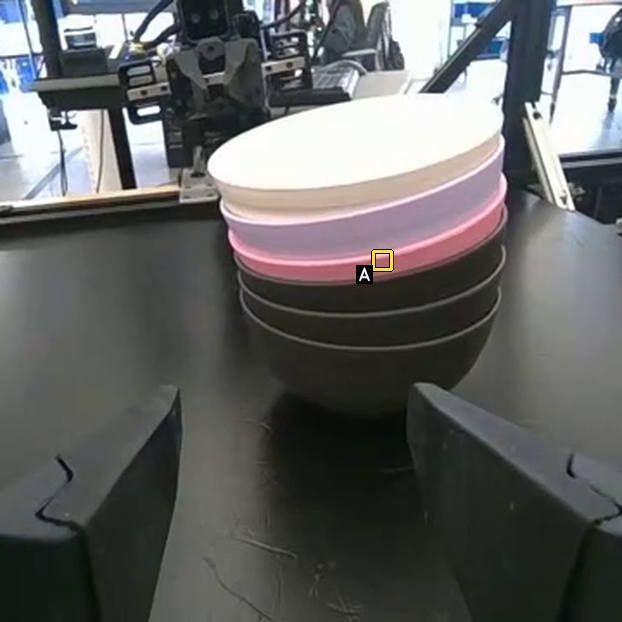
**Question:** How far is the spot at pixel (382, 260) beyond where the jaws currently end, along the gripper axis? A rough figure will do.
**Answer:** About 15cm.

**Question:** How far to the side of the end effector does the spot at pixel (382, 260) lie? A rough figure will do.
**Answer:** Right by 5cm.

